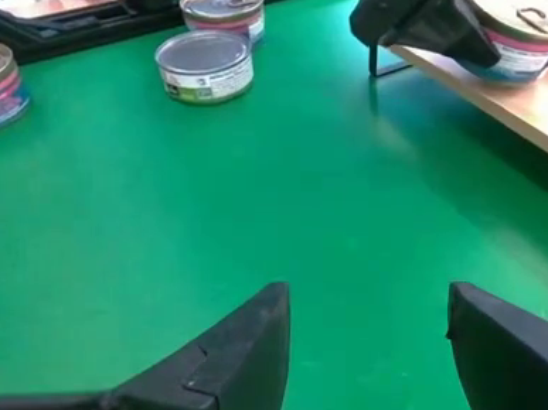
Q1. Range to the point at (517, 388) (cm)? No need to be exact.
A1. That's 7 centimeters.

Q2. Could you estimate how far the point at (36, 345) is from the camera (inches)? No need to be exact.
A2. Estimated at 10 inches.

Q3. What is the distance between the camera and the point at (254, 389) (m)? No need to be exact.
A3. That's 0.07 meters.

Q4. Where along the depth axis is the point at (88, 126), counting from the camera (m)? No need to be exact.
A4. Estimated at 0.42 meters.

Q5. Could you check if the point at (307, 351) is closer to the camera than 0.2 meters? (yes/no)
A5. No

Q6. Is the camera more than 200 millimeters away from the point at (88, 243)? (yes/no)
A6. Yes

